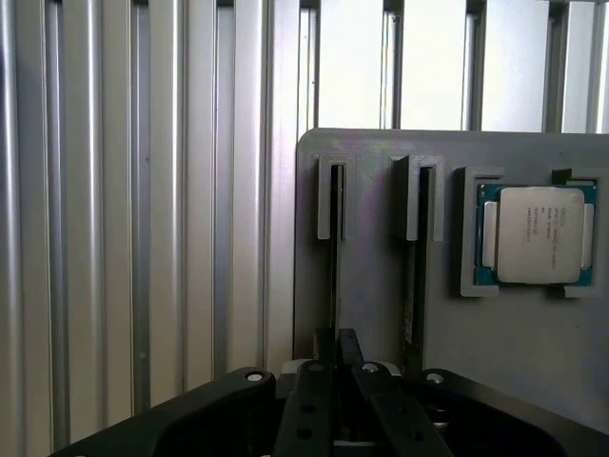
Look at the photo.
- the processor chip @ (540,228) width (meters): 0.04
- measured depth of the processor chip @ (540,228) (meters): 0.16
